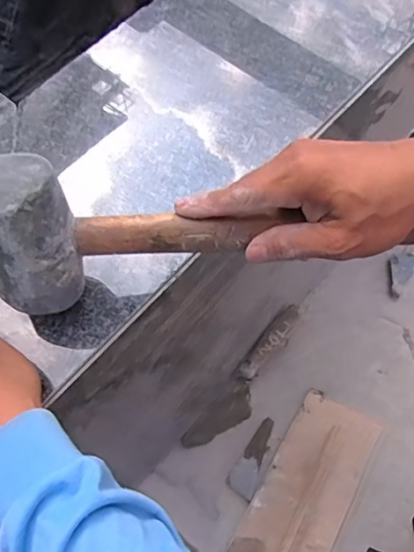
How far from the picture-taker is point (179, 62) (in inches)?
19.22

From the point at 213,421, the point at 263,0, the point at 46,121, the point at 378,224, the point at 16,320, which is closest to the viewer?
the point at 378,224

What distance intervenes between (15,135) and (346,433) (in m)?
0.58

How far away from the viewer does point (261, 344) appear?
75.3cm

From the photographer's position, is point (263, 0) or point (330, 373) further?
point (330, 373)

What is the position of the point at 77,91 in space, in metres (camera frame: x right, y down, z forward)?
(-0.114, -0.162, 0.479)

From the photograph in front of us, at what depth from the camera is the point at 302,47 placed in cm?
49.1

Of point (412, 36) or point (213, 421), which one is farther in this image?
point (213, 421)

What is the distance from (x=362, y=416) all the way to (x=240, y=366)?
20.3cm

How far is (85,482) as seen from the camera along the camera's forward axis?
269 millimetres

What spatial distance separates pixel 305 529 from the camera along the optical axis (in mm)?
679

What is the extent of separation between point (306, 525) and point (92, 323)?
494 mm

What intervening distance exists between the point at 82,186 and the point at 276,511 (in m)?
0.52

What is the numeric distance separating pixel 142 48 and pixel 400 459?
0.64m

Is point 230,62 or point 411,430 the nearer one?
point 230,62

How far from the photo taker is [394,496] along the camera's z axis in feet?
2.34

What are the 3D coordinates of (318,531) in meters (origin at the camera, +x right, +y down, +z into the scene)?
(0.157, 0.361, 0.680)

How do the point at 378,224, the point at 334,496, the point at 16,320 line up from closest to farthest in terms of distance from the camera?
the point at 378,224, the point at 16,320, the point at 334,496

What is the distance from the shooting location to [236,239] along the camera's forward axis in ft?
1.10

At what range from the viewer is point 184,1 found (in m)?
0.53

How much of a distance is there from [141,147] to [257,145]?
98 millimetres

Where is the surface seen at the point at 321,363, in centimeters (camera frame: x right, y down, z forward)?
(18.7, 14.2, 80.6)

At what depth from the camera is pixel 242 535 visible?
687 mm
